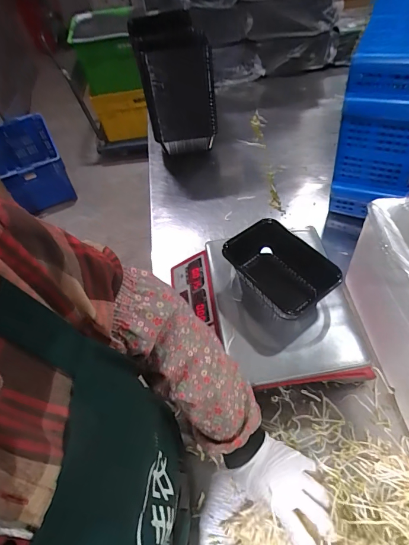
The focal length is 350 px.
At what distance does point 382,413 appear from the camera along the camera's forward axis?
577 millimetres

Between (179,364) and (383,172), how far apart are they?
592 millimetres

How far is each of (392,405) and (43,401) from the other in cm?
56.0

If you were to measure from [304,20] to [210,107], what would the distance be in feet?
1.750

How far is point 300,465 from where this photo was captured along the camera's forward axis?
0.463 metres

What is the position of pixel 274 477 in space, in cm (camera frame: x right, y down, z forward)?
(9.0, 26.2, 44.6)

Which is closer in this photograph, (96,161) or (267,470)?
(267,470)

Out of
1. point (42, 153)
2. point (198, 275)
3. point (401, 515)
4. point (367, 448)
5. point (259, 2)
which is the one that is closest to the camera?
point (401, 515)

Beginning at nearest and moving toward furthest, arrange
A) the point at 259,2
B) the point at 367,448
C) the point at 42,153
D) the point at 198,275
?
the point at 367,448
the point at 198,275
the point at 259,2
the point at 42,153

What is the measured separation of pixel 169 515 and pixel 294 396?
0.327 m

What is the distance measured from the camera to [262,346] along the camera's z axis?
0.558 meters

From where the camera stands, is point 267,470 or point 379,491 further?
point 379,491

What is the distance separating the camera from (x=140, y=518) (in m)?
0.307

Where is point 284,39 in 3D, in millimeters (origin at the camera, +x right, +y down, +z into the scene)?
(289, -840, 1253)

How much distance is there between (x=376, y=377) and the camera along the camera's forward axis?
60.4 cm

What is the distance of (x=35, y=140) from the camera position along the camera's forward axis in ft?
7.230

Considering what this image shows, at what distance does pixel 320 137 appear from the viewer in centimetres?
104.5

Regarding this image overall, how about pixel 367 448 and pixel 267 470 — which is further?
pixel 367 448

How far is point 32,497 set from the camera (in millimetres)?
241

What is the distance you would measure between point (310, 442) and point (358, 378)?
0.130 metres

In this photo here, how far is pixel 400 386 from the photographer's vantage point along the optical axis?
53.3 centimetres

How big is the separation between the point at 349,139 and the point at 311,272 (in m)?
0.300

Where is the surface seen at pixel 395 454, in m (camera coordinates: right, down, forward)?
(0.294, 0.280, 0.528)
